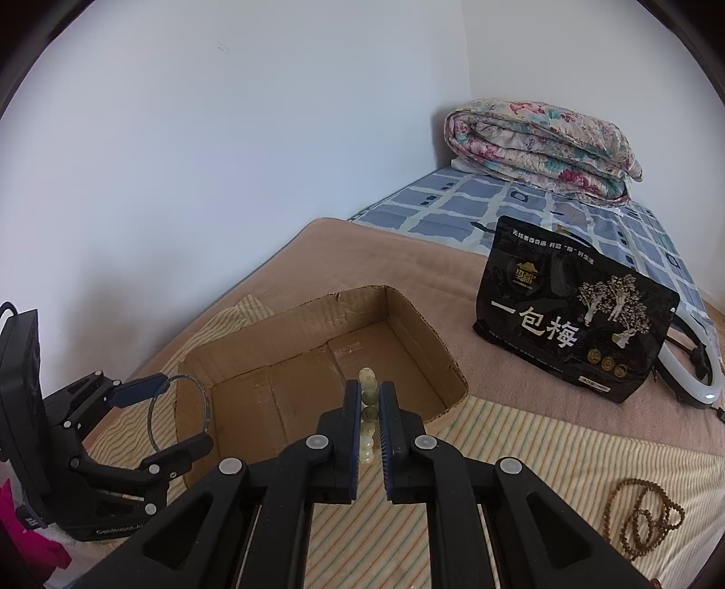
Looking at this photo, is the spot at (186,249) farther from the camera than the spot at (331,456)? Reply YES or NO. YES
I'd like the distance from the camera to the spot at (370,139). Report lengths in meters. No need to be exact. 0.62 m
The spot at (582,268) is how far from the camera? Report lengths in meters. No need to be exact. 0.22 m
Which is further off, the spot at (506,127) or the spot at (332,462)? the spot at (506,127)
